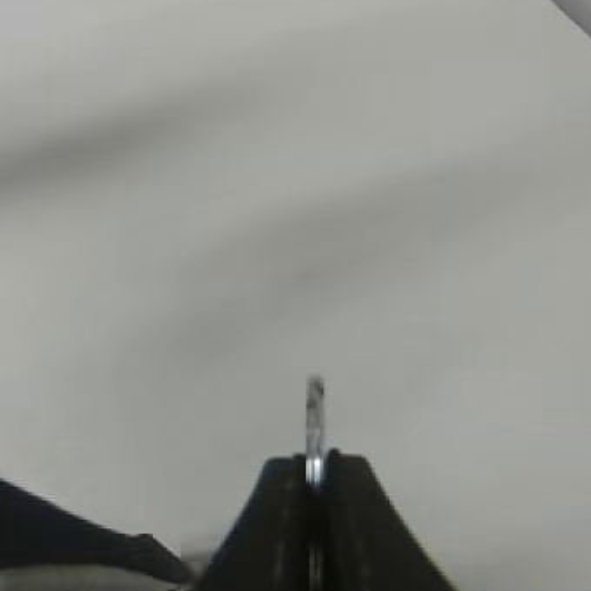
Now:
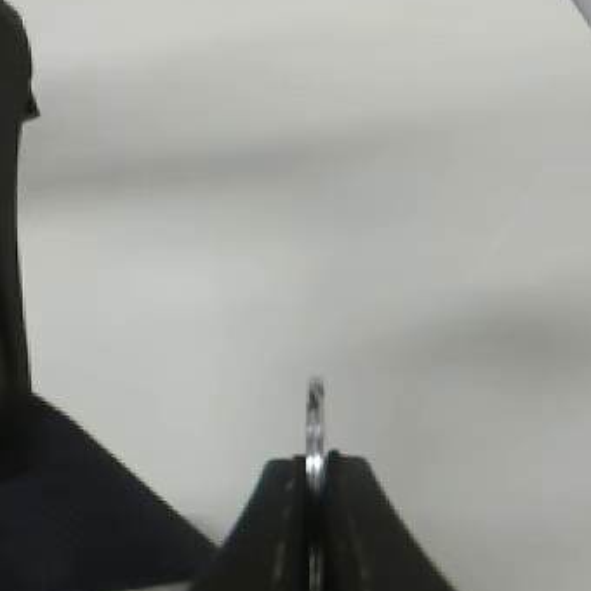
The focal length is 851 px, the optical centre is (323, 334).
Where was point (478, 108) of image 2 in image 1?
[435, 81]
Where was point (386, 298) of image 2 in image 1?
[374, 289]
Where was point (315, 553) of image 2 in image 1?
on the gripper
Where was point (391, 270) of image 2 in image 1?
[375, 260]
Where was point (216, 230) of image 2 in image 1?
[192, 256]
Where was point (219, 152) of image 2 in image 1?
[183, 178]
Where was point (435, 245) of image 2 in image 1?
[414, 227]
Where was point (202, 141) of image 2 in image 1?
[165, 171]
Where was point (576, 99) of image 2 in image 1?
[532, 52]
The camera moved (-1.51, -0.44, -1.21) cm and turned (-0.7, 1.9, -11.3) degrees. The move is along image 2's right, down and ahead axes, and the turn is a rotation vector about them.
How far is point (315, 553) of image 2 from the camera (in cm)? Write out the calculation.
Match in image 1: it moves with the camera, so can't triangulate
Depth ≈ 10.0 cm
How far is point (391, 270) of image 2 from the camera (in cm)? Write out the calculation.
Match in image 1: (375, 260)
Lens distortion: small
Corrected for the turn = (375, 260) rotated by (0.7, -1.9, 11.3) degrees = (361, 259)
Disparity in x = 361 - 391 = -30 px
Pixels from centre = 361 - 323 = 38 px
Depth = (focal length × move right - pixels from centre × move ahead) / disparity = (851 × (-1.51) - 38 × (-1.21)) / (-30) = (-1285.01 - (-45.98)) / (-30) = -1239.03 / (-30) = 41.3 cm
